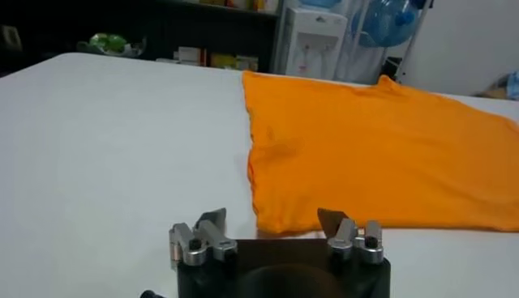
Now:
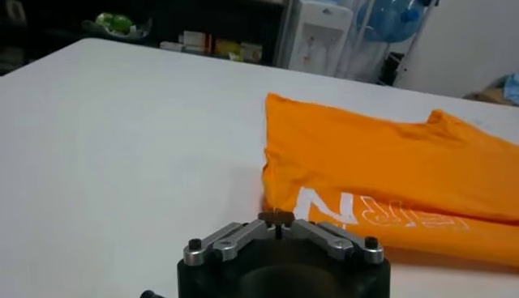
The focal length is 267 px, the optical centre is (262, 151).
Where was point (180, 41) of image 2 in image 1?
[175, 57]
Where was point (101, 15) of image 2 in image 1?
[96, 36]
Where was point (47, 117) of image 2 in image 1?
[7, 133]
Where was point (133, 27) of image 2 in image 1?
[127, 45]
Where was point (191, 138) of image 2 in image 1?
[170, 148]
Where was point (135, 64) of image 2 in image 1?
[117, 75]
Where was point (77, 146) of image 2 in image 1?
[36, 163]
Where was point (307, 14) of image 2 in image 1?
[301, 23]
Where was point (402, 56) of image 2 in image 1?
[400, 60]
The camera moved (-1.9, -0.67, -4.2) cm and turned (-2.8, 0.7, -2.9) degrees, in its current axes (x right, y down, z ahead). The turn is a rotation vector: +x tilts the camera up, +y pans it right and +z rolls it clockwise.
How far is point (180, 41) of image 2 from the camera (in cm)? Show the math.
In image 1: (175, 57)
Lens distortion: small
Corrected for the turn = (175, 57) rotated by (2.8, -0.7, 2.9) degrees = (175, 37)
Parallax in x = 175 − 180 = -5 px, too small to triangulate
Depth ≈ 172.1 cm
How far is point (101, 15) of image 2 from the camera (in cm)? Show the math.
In image 1: (96, 36)
Lens distortion: small
Corrected for the turn = (96, 36) rotated by (2.8, -0.7, 2.9) degrees = (94, 11)
Parallax in x = 94 − 101 = -7 px, too small to triangulate
Depth ≈ 152.6 cm
